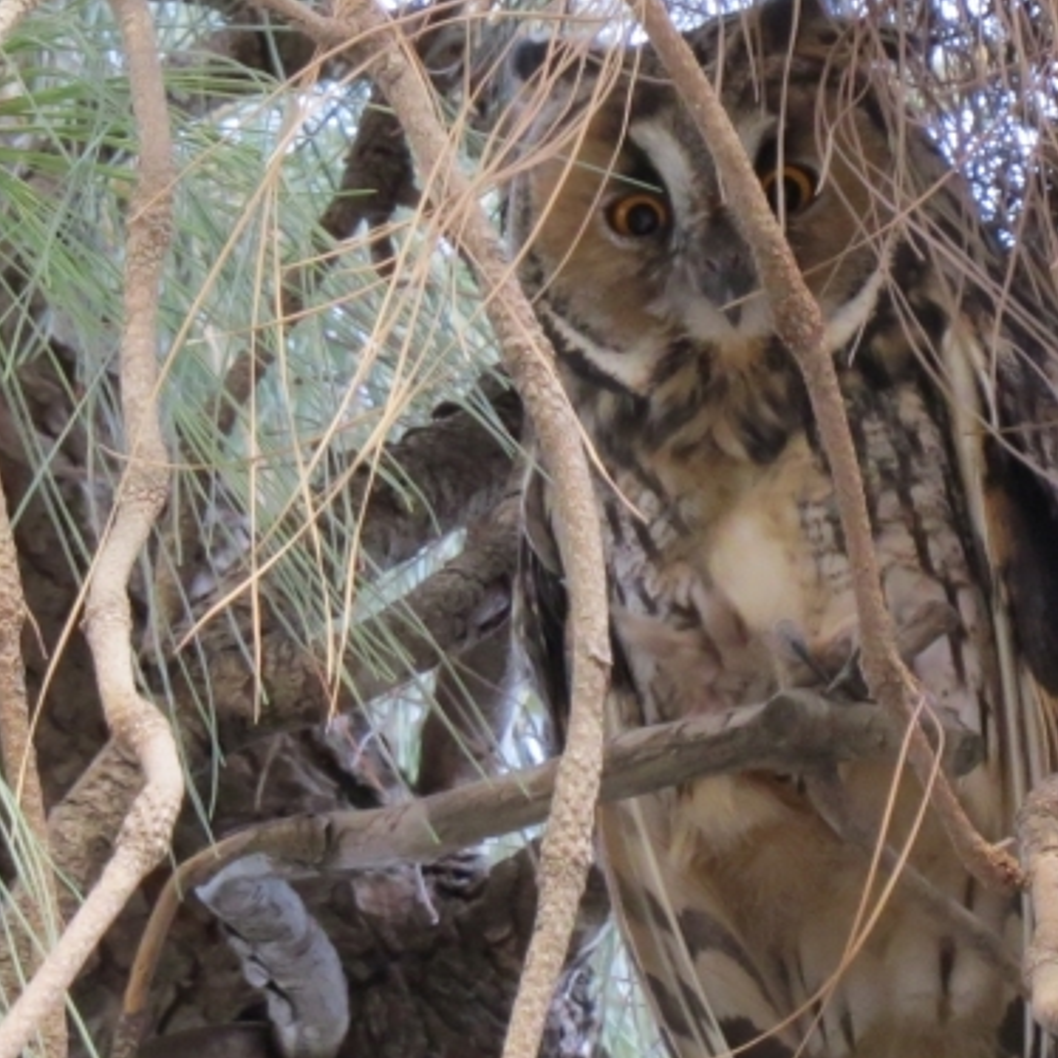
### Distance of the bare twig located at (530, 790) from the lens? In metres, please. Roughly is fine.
0.92 m.

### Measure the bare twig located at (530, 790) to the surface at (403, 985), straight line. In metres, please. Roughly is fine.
0.20 m.

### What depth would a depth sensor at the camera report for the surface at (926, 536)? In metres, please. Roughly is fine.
1.06 m.

